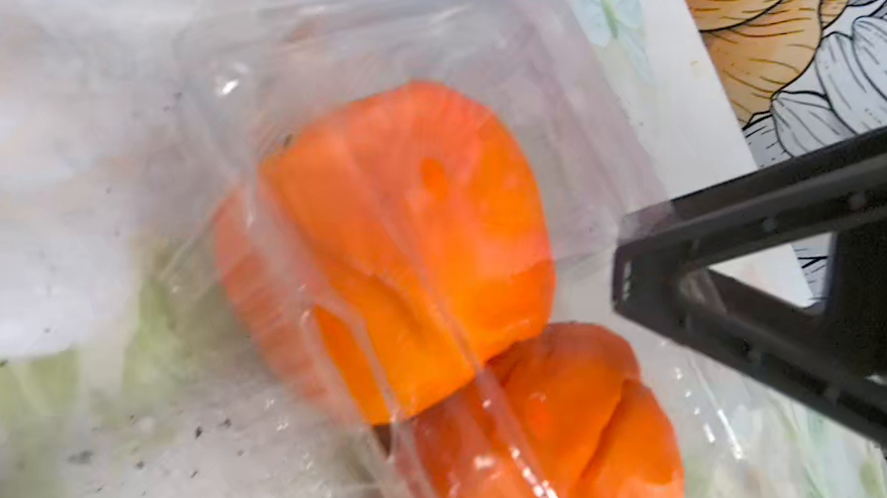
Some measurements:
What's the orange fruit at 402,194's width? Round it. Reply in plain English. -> Around 7 centimeters, I'd say.
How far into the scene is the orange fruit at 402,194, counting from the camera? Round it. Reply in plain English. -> Depth: 14 centimeters.
